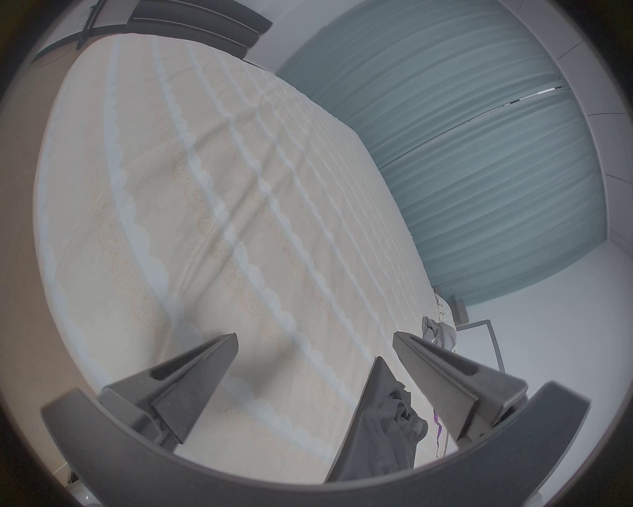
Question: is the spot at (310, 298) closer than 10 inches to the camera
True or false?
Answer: True

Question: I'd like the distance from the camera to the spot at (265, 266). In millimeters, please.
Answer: About 168 millimeters

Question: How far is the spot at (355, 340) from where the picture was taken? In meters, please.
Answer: About 0.24 meters

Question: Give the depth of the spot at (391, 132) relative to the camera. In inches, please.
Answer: About 48 inches

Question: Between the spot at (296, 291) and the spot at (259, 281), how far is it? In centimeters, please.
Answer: About 5 centimeters

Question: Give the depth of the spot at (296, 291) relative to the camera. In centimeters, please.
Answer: About 19 centimeters

